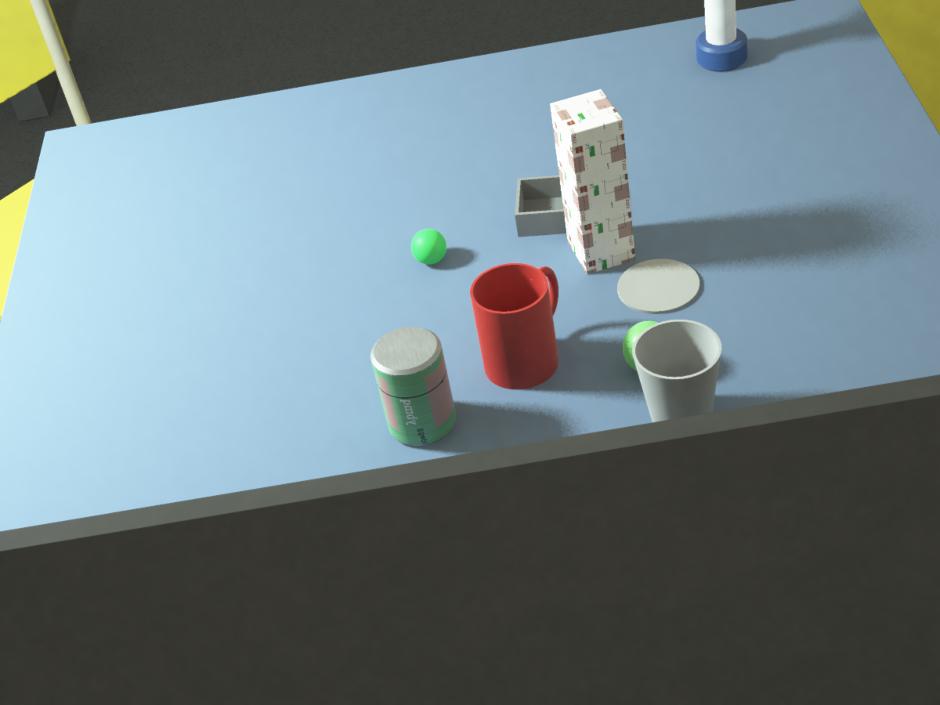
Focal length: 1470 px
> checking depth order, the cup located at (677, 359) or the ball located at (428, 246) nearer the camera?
the cup
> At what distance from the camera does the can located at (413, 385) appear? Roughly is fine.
5 feet
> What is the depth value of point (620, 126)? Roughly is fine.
5 feet
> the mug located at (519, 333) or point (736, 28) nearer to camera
the mug located at (519, 333)
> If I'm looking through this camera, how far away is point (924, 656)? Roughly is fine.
4 feet
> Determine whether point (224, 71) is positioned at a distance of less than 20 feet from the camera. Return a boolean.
true
